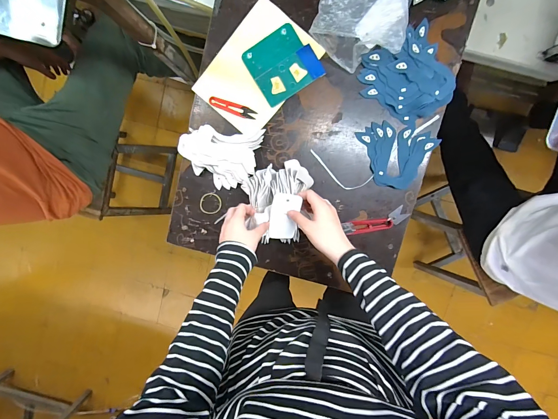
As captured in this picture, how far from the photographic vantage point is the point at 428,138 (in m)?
0.56

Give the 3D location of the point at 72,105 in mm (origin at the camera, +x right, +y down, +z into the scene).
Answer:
(-507, -254, 681)

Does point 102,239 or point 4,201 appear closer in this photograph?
point 4,201

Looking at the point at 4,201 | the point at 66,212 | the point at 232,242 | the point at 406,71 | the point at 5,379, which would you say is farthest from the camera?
the point at 5,379

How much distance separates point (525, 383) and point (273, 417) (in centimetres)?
172.0

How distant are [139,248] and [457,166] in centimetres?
136.7

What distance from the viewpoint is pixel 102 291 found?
1.38 metres

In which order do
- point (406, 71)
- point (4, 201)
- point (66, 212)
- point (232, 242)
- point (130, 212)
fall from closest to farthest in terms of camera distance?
point (232, 242), point (406, 71), point (4, 201), point (66, 212), point (130, 212)

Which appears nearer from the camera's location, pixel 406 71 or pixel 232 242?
pixel 232 242

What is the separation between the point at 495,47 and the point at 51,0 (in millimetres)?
1002

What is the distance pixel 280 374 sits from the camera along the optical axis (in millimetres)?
367

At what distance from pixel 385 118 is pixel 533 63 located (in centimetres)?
33.7

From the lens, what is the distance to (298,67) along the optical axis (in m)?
0.55

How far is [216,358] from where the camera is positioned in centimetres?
38.1

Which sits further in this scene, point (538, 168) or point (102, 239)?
point (102, 239)

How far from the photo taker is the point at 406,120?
1.819 ft

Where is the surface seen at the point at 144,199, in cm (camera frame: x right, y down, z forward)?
(-66.2, -4.9, 136.3)

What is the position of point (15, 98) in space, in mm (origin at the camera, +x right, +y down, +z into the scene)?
(-712, -300, 750)

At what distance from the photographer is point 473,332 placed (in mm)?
1374

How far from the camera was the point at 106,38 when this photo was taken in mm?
639

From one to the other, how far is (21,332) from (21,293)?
0.22 m

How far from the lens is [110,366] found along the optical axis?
1401mm

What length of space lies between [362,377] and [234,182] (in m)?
0.41
